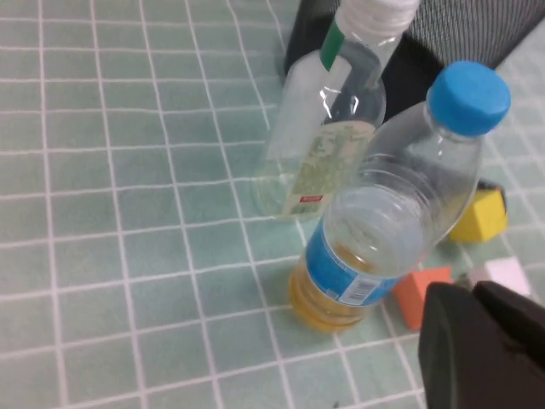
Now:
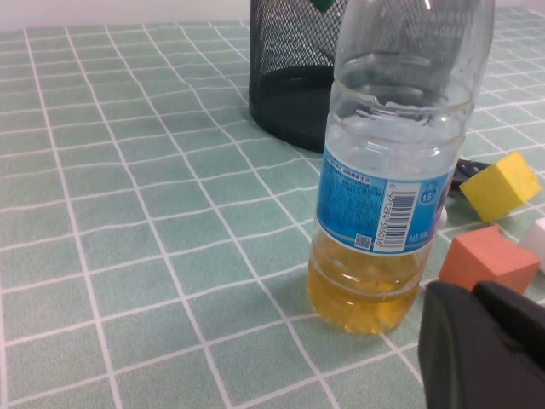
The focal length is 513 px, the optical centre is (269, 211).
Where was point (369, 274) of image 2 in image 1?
[331, 309]
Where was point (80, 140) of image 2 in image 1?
[122, 71]
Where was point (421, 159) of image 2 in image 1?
[386, 269]
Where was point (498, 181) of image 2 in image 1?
[473, 212]
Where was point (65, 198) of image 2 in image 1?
[107, 147]
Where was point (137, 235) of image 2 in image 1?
[163, 200]
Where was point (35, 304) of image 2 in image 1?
[80, 257]
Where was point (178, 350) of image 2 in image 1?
[182, 320]
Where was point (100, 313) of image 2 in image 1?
[128, 274]
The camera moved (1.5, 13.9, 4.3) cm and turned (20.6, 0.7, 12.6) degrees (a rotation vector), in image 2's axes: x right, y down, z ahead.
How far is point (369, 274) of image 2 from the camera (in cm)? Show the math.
Same point in image 1: (331, 309)
Lens distortion: small
Corrected for the turn = (331, 309) rotated by (-20.6, -0.7, -12.6) degrees = (378, 503)
Disparity in y = 503 - 274 = 229 px
Pixels from centre = 503 - 211 = 292 px
Depth = (focal length × move down - pixels from centre × move ahead) / disparity = (513 × 13.9 - 292 × 4.3) / 229 = (7130.7 - 1255.6) / 229 = 5875.1 / 229 = 25.7 cm
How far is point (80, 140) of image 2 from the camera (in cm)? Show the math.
Same point in image 1: (122, 71)
Lens distortion: small
Corrected for the turn = (122, 71) rotated by (-20.6, -0.7, -12.6) degrees = (112, 293)
Disparity in y = 293 - 140 = 153 px
Pixels from centre = 293 - 211 = 82 px
Depth = (focal length × move down - pixels from centre × move ahead) / disparity = (513 × 13.9 - 82 × 4.3) / 153 = (7130.7 - 352.6) / 153 = 6778.1 / 153 = 44.3 cm
